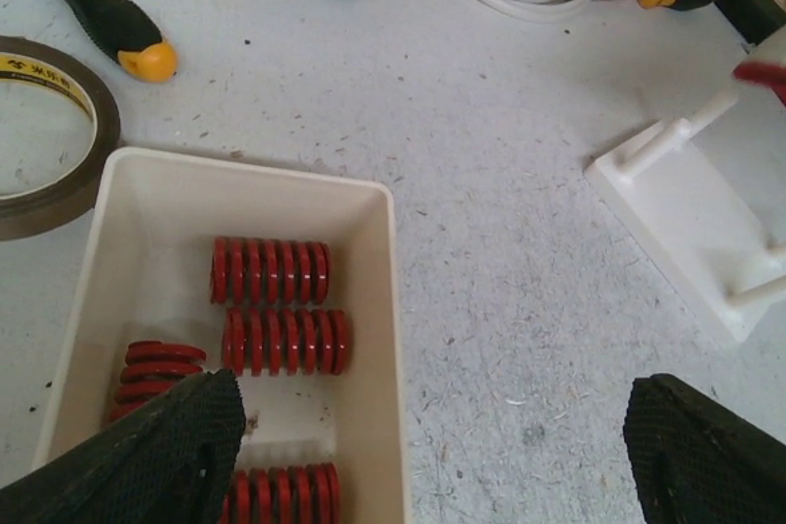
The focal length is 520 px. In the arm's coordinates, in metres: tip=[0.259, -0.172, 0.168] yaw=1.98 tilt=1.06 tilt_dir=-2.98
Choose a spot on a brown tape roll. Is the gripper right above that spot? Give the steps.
Brown tape roll: at (28, 62)
Spot straight below the gripper: (306, 478)
Gap right in the picture ≈ -0.156 m
Gap up in the picture ≈ 0.173 m
Picture right, in the arm's axes = (cos(yaw), sin(yaw)) = (cos(1.98), sin(1.98)) = (-0.398, 0.917)
Picture up, in the arm's axes = (-sin(yaw), cos(yaw)) = (-0.917, -0.398)
Move = gap right * picture right + gap up * picture up = -0.156 * (-0.398, 0.917) + 0.173 * (-0.917, -0.398) = (-0.097, -0.212) m
New position = tip + move = (0.259, -0.172) + (-0.097, -0.212) = (0.162, -0.384) m
Length of the move = sqrt((-0.097)^2 + (-0.212)^2) = 0.233 m
Lined up (within 0.02 m)? 0.233 >= 0.02, so no
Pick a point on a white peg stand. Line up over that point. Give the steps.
White peg stand: at (670, 195)
Spot straight below the gripper: (306, 478)
Gap right in the picture ≈ 0.264 m
Gap up in the picture ≈ 0.218 m
Picture right, in the arm's axes = (cos(yaw), sin(yaw)) = (cos(1.98), sin(1.98)) = (-0.398, 0.917)
Picture up, in the arm's axes = (-sin(yaw), cos(yaw)) = (-0.917, -0.398)
Move = gap right * picture right + gap up * picture up = 0.264 * (-0.398, 0.917) + 0.218 * (-0.917, -0.398) = (-0.305, 0.155) m
New position = tip + move = (0.259, -0.172) + (-0.305, 0.155) = (-0.046, -0.017) m
Length of the move = sqrt((-0.305)^2 + 0.155^2) = 0.342 m
Lined up before the move (within 0.02 m)? 0.342 >= 0.02, so no
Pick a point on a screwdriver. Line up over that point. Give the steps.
Screwdriver: at (114, 22)
Spot straight below the gripper: (306, 478)
Gap right in the picture ≈ -0.128 m
Gap up in the picture ≈ 0.206 m
Picture right, in the arm's axes = (cos(yaw), sin(yaw)) = (cos(1.98), sin(1.98)) = (-0.398, 0.917)
Picture up, in the arm's axes = (-sin(yaw), cos(yaw)) = (-0.917, -0.398)
Move = gap right * picture right + gap up * picture up = -0.128 * (-0.398, 0.917) + 0.206 * (-0.917, -0.398) = (-0.138, -0.199) m
New position = tip + move = (0.259, -0.172) + (-0.138, -0.199) = (0.121, -0.371) m
Length of the move = sqrt((-0.138)^2 + (-0.199)^2) = 0.242 m
Lined up before the move (within 0.02 m)? 0.242 >= 0.02, so no
